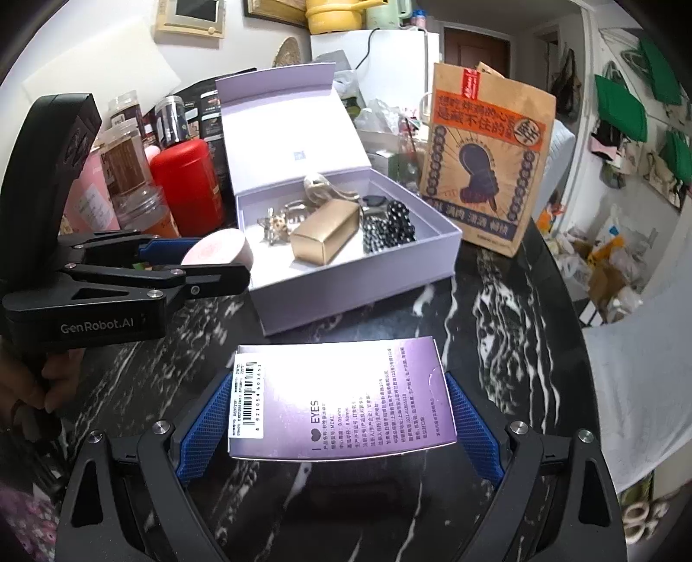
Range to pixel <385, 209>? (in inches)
Close to 13.9 in.
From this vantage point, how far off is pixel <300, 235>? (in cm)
Close to 29.1 cm.
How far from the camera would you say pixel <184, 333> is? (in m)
Depth: 0.251 m.
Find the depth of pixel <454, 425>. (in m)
Its depth is about 0.090 m.
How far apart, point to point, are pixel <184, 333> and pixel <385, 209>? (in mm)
My estimate is 301 mm.
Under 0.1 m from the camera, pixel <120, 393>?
Nope
